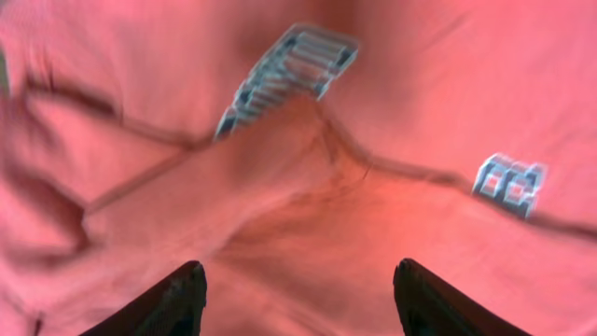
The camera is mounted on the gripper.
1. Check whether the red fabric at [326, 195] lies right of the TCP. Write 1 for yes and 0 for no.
1
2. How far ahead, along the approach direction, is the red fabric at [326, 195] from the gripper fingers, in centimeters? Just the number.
10.4
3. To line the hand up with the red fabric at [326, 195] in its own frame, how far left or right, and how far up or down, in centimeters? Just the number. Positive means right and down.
(1.8, 3.4)
